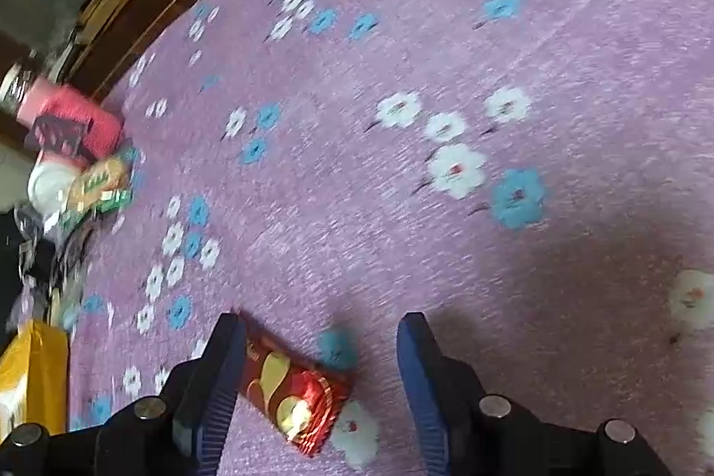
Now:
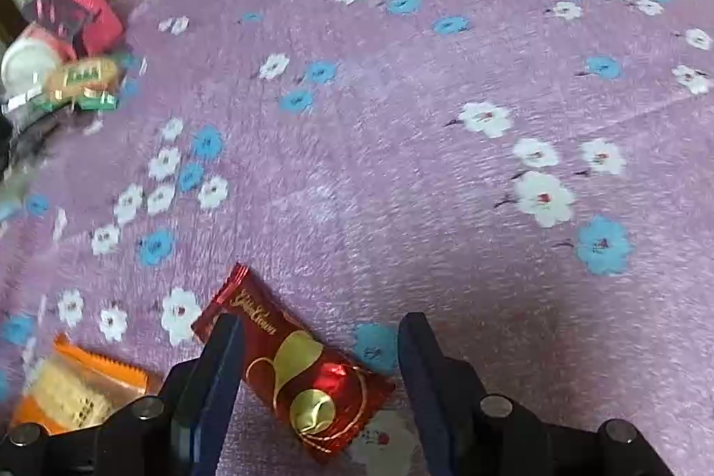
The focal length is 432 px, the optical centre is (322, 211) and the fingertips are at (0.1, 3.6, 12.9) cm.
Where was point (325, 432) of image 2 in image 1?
[305, 430]
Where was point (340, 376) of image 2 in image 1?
[306, 381]
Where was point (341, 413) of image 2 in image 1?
[313, 412]
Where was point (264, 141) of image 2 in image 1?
[235, 196]
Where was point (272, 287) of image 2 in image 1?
[260, 320]
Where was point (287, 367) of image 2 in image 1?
[271, 382]
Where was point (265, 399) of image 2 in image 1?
[263, 413]
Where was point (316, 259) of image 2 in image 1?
[286, 287]
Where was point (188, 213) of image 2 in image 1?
[196, 277]
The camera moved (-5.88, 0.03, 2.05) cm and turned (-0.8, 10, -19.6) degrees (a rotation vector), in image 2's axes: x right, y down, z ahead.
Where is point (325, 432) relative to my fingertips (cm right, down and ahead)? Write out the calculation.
In image 1: (305, 430)
Lens distortion: significant, but it mostly cancels in the depth
Corrected for the turn = (305, 430) rotated by (0.8, -10, 19.6) degrees = (155, 399)
Shift in x = 155 - 325 = -170 px
Pixels from centre = 155 - 322 = -167 px
Depth = (focal length * move right - pixels from centre * move ahead) / shift = (432 * (-5.88) - (-167) * 2.05) / (-170) = (-2540.16 - (-342.35)) / (-170) = -2197.81 / (-170) = 12.9 cm
Right of the camera ~ 0.1 cm
Down from the camera ~ 7.3 cm
From the fingertips = (right, down, depth) - fingertips = (0.1, 7.3, 12.9) - (0.1, 3.6, 12.9) = (0.0, 3.7, 0.0) cm
Would closing now pinch that exact spot? no
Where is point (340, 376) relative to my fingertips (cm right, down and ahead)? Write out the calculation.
In image 1: (306, 381)
Lens distortion: small
Corrected for the turn = (306, 381) rotated by (0.8, -10, 19.6) degrees = (174, 351)
Shift in x = 174 - 340 = -166 px
Pixels from centre = 174 - 322 = -148 px
Depth = (focal length * move right - pixels from centre * move ahead) / shift = (432 * (-5.88) - (-148) * 2.05) / (-166) = (-2540.16 - (-303.4)) / (-166) = -2236.76 / (-166) = 13.5 cm
Right of the camera ~ 0.6 cm
Down from the camera ~ 5.4 cm
From the fingertips = (right, down, depth) - fingertips = (0.6, 5.4, 13.5) - (0.1, 3.6, 12.9) = (0.5, 1.8, 0.6) cm
Would closing now pinch that exact spot? no
